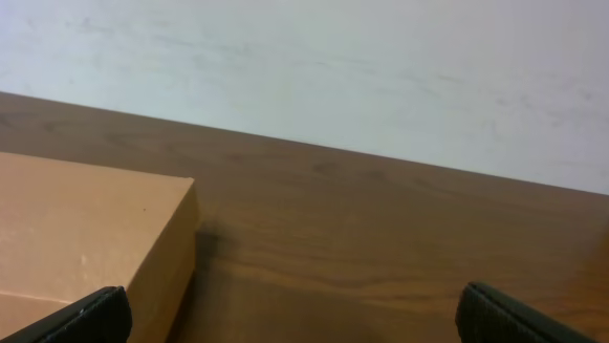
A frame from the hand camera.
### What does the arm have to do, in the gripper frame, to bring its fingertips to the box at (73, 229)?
Left by 0.128 m, then down by 0.034 m, then forward by 0.098 m.

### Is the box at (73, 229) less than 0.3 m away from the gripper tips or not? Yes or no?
Yes.

